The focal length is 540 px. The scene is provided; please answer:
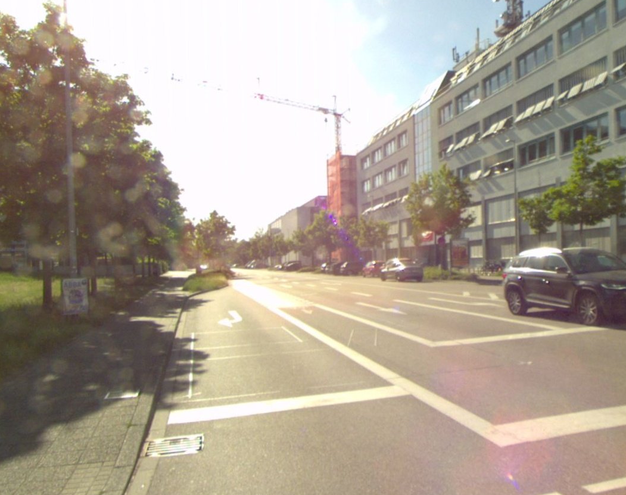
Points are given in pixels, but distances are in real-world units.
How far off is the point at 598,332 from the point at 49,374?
1016 cm

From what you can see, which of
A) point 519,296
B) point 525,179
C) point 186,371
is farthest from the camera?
point 525,179

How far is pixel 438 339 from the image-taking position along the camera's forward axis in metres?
11.0

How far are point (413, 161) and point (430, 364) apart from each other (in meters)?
58.1

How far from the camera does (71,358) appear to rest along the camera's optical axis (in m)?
10.1

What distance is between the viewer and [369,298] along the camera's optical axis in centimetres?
2257

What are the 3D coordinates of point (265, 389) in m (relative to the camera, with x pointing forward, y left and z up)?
(7.54, 0.59, -1.98)

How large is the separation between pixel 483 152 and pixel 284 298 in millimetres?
30696

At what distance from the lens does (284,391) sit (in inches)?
291

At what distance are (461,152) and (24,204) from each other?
43889 millimetres

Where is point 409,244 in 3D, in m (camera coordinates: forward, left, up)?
(66.52, -12.48, 0.31)

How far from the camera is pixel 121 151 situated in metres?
16.5

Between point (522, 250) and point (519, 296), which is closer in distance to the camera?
point (519, 296)

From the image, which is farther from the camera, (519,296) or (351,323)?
(351,323)

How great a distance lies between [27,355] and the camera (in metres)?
9.74

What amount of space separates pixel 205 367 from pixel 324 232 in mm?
59624

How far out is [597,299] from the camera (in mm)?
10435

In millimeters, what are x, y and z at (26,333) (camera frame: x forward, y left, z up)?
(10757, 5227, -1646)

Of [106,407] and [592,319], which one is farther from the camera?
[592,319]

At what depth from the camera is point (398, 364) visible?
8.76 m

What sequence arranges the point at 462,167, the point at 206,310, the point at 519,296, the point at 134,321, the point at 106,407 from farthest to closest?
the point at 462,167, the point at 206,310, the point at 134,321, the point at 519,296, the point at 106,407

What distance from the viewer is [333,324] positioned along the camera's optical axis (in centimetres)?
1450

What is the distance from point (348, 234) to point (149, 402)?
2186 inches
